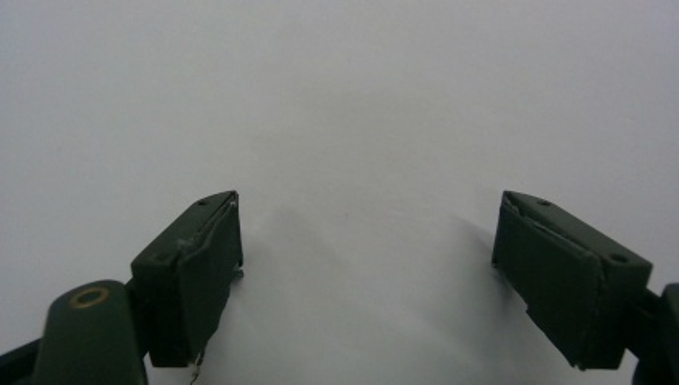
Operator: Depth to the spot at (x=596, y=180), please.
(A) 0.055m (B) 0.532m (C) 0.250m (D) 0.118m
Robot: (D) 0.118m
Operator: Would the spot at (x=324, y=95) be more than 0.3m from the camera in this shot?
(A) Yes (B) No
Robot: (B) No
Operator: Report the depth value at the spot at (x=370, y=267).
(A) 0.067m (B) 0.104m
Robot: (B) 0.104m
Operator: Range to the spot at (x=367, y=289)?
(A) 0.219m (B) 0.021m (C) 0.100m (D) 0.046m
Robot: (C) 0.100m
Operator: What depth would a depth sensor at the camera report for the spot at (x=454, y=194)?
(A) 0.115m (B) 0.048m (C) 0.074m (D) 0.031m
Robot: (A) 0.115m
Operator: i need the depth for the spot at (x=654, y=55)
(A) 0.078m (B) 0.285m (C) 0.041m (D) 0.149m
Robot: (D) 0.149m
